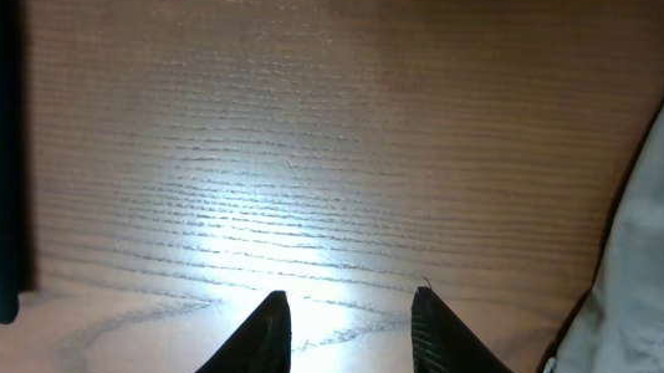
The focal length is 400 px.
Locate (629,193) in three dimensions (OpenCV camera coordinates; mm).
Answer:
(146, 3, 190)

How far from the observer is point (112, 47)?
18.5 centimetres

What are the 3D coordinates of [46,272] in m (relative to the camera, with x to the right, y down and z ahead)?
(-0.152, 0.046, 0.222)

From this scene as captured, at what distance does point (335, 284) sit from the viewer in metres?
0.219

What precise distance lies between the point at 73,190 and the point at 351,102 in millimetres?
146

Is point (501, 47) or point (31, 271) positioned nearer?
point (501, 47)

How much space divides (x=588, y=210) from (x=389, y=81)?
12.4cm

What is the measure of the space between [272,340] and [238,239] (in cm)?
14.3

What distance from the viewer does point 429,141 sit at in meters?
0.195

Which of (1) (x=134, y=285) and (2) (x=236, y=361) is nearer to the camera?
(2) (x=236, y=361)

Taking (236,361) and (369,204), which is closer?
(236,361)

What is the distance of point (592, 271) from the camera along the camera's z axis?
0.213m

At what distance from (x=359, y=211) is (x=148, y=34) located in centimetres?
12.9

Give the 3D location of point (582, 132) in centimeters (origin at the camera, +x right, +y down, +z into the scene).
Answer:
(12.3, -2.7, 19.1)

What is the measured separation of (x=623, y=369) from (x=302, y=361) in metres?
0.171

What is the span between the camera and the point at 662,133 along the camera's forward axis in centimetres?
18.3

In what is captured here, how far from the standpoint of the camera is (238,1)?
0.584ft

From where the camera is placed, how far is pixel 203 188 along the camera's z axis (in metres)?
0.205

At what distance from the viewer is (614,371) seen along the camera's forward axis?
204 millimetres

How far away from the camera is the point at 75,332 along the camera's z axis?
233 mm

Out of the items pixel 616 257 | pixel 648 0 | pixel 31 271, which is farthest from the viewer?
pixel 31 271

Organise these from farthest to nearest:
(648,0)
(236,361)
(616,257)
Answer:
(616,257) → (648,0) → (236,361)

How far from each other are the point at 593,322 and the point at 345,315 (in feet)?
0.426
